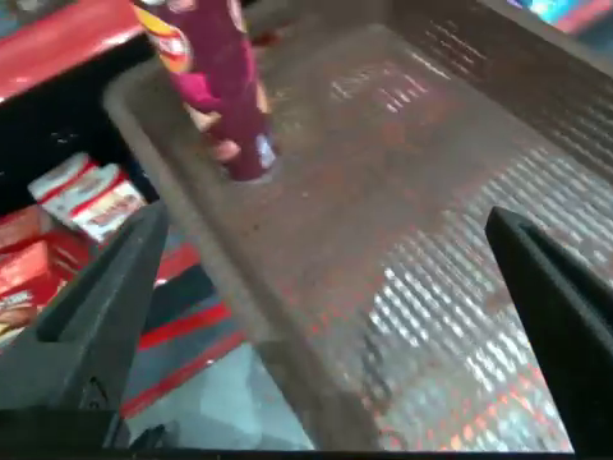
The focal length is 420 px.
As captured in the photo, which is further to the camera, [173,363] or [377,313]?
[173,363]

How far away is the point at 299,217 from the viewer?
0.411 meters

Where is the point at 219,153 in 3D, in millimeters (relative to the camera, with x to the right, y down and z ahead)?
(-81, -70, 384)

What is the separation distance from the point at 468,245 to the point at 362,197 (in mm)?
109

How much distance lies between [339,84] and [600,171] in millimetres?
277

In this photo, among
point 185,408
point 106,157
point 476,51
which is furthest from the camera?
point 185,408

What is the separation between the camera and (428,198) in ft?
1.339

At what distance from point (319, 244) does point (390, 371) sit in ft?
0.421

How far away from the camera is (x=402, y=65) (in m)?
0.486

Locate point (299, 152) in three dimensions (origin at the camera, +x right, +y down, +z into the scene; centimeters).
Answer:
(-0.8, -8.2, 44.3)

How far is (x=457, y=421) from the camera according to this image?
323 millimetres

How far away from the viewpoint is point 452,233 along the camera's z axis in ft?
1.276

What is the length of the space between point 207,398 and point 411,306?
0.838m

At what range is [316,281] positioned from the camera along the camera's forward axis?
0.379 meters

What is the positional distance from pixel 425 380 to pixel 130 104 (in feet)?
1.199

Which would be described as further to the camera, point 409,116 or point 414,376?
point 409,116

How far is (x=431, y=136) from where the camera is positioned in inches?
17.32

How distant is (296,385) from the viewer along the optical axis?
0.883ft

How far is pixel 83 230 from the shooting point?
2.132 feet

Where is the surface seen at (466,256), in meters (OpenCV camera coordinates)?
(0.144, 0.024, 0.377)

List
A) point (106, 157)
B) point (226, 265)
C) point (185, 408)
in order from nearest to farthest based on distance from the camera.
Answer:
point (226, 265) < point (106, 157) < point (185, 408)

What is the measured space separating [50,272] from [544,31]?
26.56 inches

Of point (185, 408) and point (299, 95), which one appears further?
point (185, 408)
